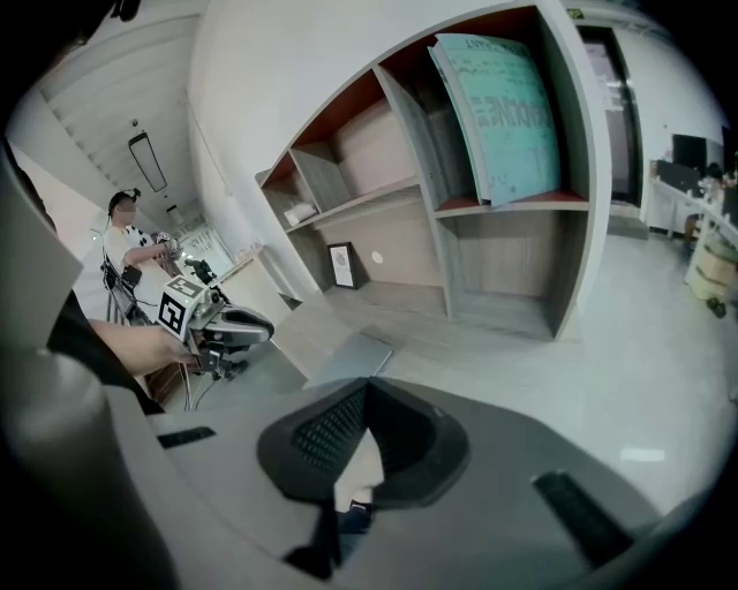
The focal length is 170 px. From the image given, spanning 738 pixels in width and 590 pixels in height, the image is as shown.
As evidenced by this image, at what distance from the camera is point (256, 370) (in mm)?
1237

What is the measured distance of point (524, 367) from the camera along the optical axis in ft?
0.84

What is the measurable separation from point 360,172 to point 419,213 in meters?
0.21

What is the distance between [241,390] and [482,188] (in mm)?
1766

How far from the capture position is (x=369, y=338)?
486 millimetres

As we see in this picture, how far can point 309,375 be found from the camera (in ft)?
1.50

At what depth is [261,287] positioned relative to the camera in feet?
3.54

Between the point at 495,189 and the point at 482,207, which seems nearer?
the point at 495,189

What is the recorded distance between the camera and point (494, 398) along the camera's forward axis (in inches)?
9.66

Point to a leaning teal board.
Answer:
(503, 103)

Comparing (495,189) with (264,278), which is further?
(264,278)

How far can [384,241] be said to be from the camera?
572mm

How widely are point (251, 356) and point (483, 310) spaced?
72.54 inches

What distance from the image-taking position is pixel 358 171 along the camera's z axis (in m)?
0.45

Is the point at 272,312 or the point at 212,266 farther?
the point at 212,266

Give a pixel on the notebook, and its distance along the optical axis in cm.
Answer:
[351, 355], 45.7 cm

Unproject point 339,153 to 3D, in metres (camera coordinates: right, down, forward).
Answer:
(-0.092, -0.417, 0.436)

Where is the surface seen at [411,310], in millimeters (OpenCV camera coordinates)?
(124, 53, 516)

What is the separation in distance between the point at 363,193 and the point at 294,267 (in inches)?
37.25
